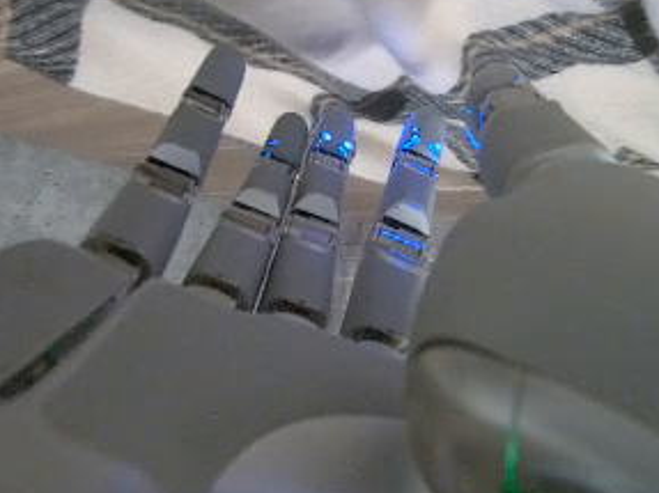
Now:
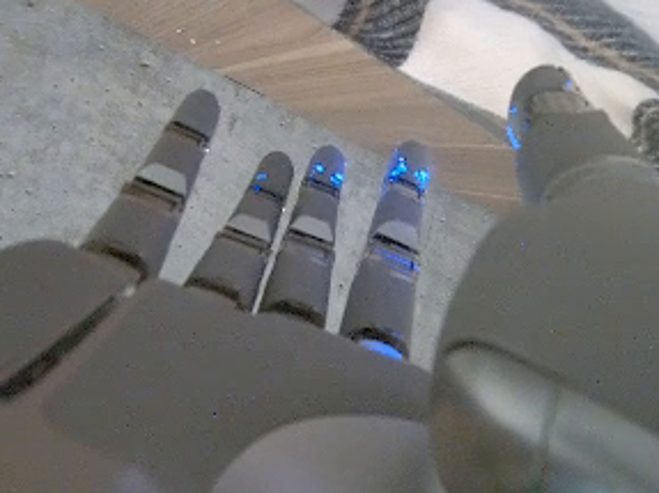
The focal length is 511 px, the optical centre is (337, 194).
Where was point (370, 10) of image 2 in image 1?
[12, 26]
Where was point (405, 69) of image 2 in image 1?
[77, 85]
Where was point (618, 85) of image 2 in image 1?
[288, 84]
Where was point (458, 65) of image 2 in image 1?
[133, 77]
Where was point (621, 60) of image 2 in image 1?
[275, 62]
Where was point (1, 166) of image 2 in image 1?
out of view
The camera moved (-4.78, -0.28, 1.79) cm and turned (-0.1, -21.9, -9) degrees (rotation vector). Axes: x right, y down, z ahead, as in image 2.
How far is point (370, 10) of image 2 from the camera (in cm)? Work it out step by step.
Match in image 1: (12, 26)
Lens distortion: small, but non-square pixels can throw off triangulation
Estimated depth ≈ 21.8 cm
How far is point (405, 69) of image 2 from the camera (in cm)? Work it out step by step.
Match in image 1: (77, 85)
Lens distortion: small, but non-square pixels can throw off triangulation
Estimated depth ≈ 24.3 cm
